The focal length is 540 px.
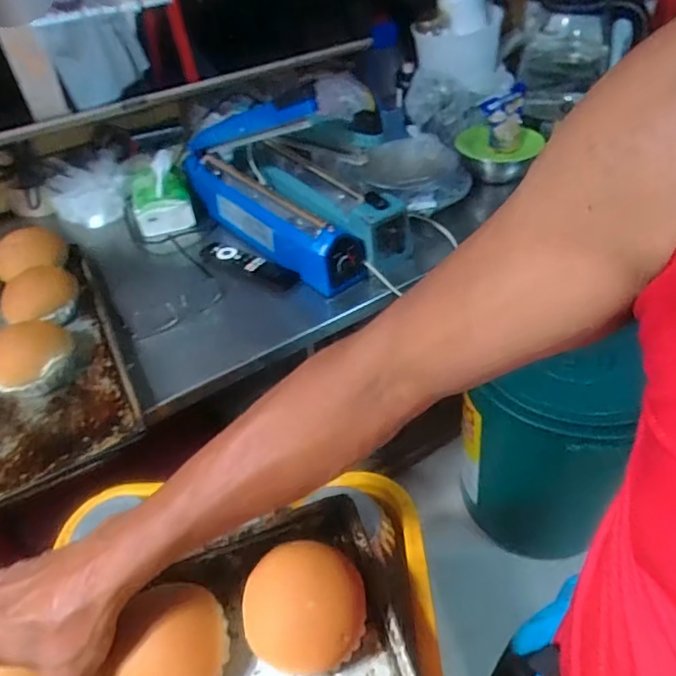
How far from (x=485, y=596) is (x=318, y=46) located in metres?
1.160

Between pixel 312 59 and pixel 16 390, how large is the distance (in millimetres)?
764

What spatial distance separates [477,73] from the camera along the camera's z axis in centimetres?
103.6

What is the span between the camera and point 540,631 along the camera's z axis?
474mm

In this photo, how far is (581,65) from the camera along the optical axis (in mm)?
1001

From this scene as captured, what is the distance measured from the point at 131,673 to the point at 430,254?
0.659 m

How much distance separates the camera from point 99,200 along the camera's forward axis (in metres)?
0.951

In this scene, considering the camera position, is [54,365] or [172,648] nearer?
[172,648]

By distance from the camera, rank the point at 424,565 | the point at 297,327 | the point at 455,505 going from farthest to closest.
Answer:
the point at 455,505
the point at 297,327
the point at 424,565

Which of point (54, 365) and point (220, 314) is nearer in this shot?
point (54, 365)

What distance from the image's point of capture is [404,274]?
778 millimetres

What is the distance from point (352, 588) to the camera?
38.6 centimetres

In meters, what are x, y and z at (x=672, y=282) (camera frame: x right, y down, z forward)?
(0.118, -0.020, 0.191)

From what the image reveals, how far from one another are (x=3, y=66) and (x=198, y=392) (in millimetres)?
577

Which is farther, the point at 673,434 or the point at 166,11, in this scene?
the point at 166,11

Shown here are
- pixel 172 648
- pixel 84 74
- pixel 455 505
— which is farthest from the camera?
pixel 455 505

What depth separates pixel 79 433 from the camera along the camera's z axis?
60.7cm

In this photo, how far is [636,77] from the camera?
196mm

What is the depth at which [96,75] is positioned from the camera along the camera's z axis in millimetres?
841

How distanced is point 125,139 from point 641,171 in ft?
3.306

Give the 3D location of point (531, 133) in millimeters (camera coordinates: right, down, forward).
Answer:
(338, -356, 942)

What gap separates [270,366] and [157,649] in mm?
377

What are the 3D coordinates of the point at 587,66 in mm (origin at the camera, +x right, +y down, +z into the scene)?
(466, -507, 1007)
